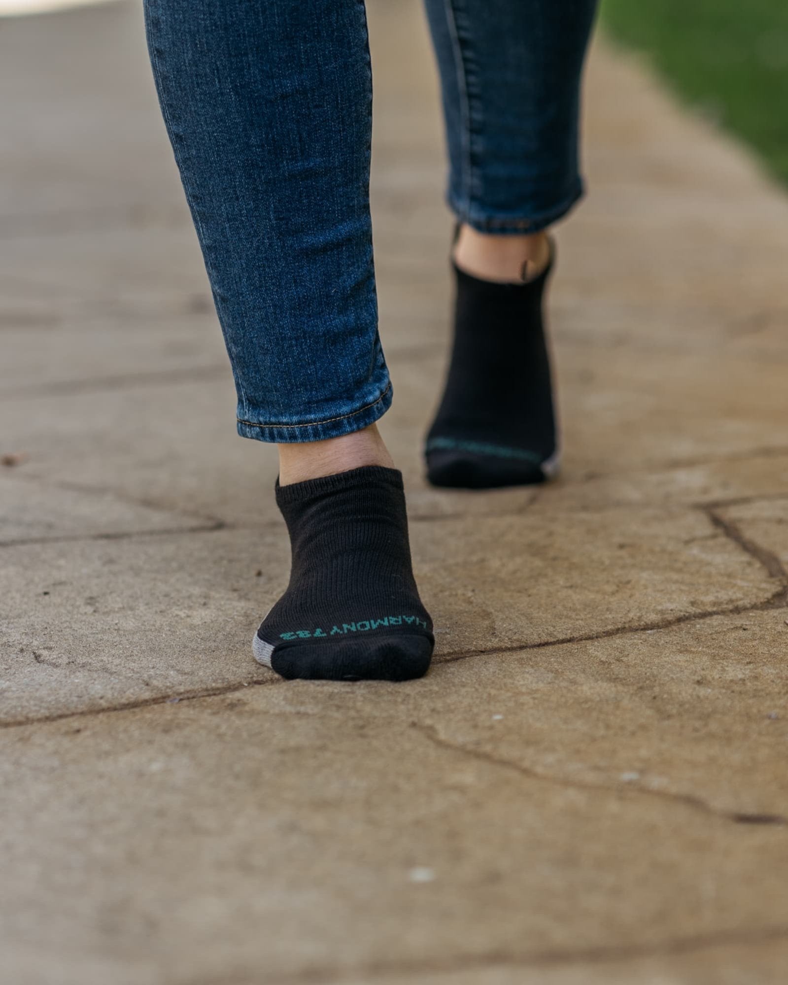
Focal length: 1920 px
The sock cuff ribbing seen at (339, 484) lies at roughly 115.0 cm from the camera.
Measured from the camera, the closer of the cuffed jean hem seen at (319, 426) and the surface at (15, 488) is the cuffed jean hem seen at (319, 426).
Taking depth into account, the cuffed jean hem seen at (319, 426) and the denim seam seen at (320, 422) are 0.3 cm apart.
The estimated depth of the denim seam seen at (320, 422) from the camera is 113.0 cm.
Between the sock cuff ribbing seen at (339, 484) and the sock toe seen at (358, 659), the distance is 11.6 cm.
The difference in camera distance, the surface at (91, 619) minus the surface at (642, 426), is -43.4 cm.
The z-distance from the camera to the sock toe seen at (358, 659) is 109.3 cm.
